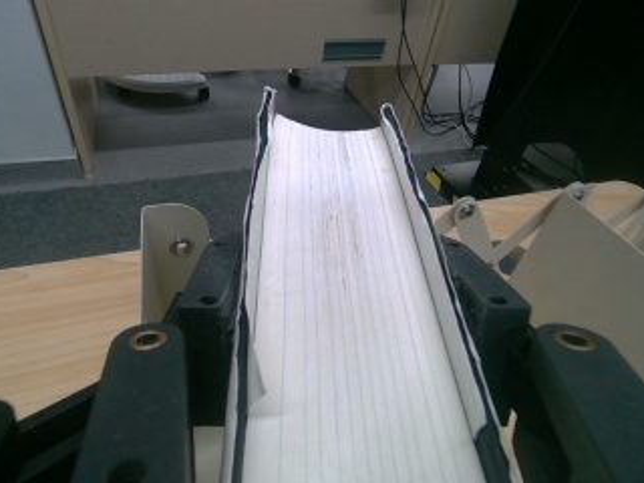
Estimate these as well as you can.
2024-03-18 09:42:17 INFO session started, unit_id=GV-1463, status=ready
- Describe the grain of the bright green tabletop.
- The tabletop is light wood-coloured, not green.
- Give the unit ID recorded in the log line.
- GV-1463
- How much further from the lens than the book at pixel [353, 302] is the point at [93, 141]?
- ~143.1 cm.
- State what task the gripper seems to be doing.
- Gripping and moving a book
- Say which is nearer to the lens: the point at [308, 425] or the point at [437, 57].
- The point at [308, 425].
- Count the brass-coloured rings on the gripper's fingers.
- Two
